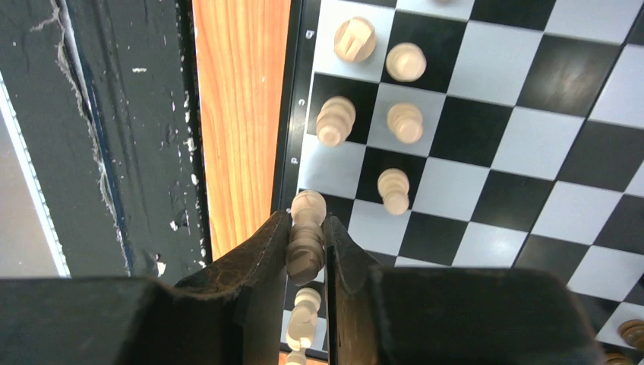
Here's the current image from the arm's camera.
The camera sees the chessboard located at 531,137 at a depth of 0.154 metres.
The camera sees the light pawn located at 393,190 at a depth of 0.152 metres.
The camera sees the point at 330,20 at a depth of 0.146 metres.
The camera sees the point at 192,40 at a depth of 0.180 metres.
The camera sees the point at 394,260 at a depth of 0.193 metres.
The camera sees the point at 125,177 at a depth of 0.218 metres.
